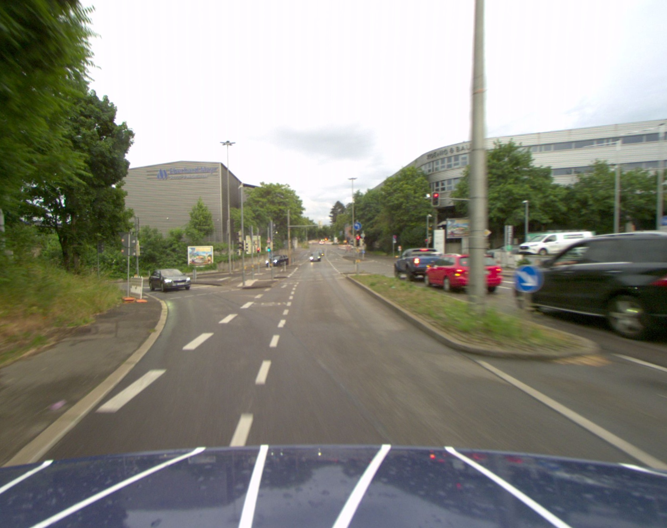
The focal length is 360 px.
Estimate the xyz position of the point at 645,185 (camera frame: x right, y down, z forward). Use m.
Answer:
(35.72, -9.28, 50.64)

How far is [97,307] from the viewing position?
10.4 metres

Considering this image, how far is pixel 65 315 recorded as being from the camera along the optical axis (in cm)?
878

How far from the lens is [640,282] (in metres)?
6.68

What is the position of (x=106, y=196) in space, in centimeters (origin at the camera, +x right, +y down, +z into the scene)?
(-1444, -434, 2057)

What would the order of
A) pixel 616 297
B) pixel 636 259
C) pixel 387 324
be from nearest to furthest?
pixel 636 259
pixel 616 297
pixel 387 324

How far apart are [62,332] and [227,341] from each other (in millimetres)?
4380

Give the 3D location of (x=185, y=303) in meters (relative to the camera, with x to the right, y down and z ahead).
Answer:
(-6.66, 1.74, 15.03)

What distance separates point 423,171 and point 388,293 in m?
54.2

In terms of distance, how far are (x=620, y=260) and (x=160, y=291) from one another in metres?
22.9

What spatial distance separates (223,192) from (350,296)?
47.5 meters

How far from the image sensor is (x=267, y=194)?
69.6m

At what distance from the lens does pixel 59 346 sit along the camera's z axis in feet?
21.5

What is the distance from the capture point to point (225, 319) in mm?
10462

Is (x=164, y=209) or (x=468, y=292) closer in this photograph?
(x=468, y=292)

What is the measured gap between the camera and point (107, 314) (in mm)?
10727

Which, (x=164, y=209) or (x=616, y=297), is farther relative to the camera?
(x=164, y=209)

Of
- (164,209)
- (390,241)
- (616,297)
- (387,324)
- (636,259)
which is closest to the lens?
(636,259)

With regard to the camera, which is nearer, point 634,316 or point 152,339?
point 634,316

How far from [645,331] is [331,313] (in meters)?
6.13

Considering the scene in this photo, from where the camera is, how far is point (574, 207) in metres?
52.9

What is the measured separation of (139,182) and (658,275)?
62001 millimetres

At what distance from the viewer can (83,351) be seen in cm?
625
